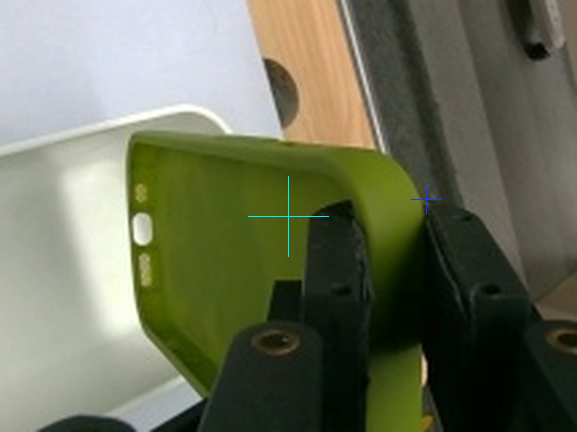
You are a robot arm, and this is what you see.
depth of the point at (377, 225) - 0.09 m
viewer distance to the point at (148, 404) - 0.30 m
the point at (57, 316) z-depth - 0.28 m
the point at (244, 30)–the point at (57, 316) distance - 0.20 m
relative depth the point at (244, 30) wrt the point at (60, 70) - 0.07 m
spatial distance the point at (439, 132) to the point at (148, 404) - 1.30 m
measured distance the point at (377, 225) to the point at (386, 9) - 1.42 m
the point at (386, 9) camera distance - 1.40 m
